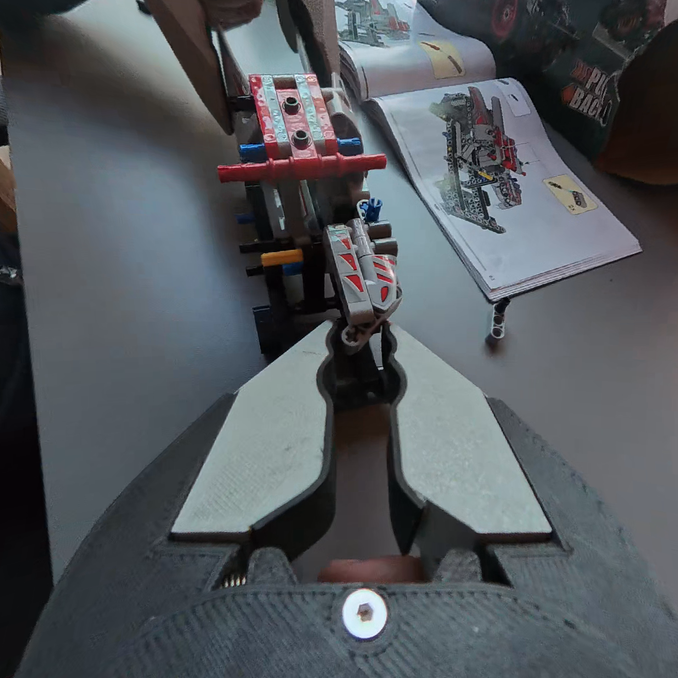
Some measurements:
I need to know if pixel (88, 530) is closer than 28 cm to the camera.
yes

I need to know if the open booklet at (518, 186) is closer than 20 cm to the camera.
no

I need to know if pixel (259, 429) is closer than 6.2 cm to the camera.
no

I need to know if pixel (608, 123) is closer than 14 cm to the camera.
no

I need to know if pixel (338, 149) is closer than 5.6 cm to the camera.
no

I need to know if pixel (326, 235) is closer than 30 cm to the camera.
yes

